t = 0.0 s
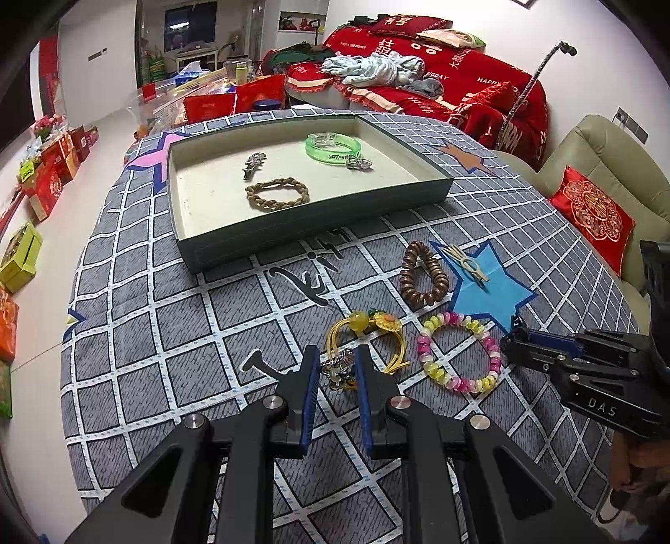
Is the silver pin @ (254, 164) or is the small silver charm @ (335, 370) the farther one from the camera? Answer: silver pin
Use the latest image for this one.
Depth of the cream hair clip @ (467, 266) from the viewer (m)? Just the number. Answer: 0.223
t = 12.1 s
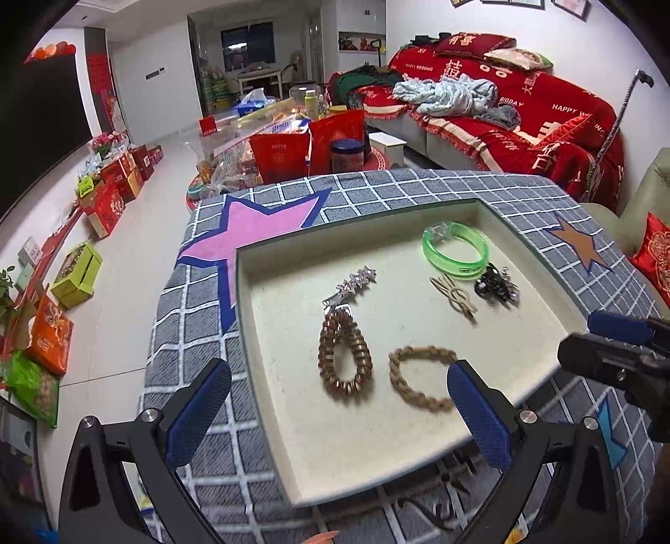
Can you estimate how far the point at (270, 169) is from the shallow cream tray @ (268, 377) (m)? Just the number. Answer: 0.614
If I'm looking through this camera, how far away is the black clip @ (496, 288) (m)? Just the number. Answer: 0.216
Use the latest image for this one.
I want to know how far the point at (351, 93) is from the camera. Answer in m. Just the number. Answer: 1.968
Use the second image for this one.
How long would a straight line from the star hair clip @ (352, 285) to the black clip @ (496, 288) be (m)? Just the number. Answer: 0.141
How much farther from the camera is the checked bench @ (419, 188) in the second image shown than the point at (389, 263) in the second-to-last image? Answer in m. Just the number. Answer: 0.154
